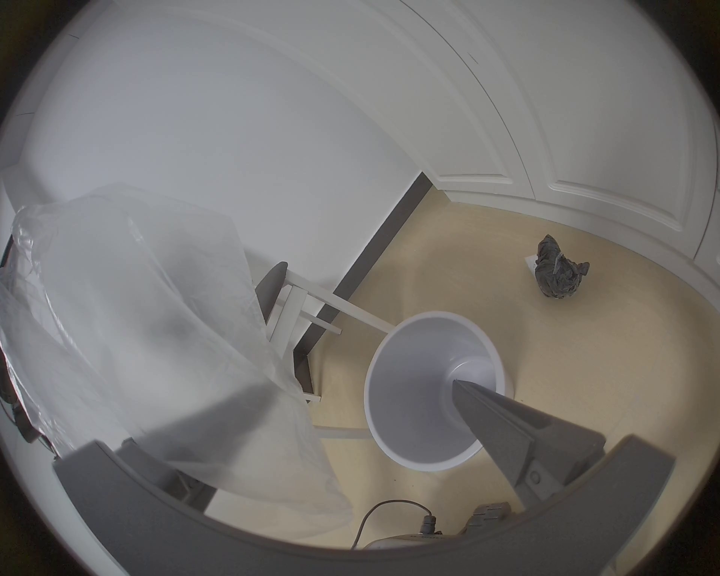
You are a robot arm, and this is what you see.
Which is farther out, the surface at [357, 146] or the surface at [237, 172]?
surface at [357, 146]
Could you estimate how far the surface at [375, 406] is from the camera (centimeters)?
30.8
What depth does the camera see the surface at [361, 405] at (centimeters)?
61.1
Tell me the distance from the viewpoint to the surface at [260, 248]. Report lengths in centimeters.
76.6
is the camera less than 40 cm away from the surface at [336, 180]
no
What's the distance to the surface at [434, 198] from the camera position (centimeters)?
82.5
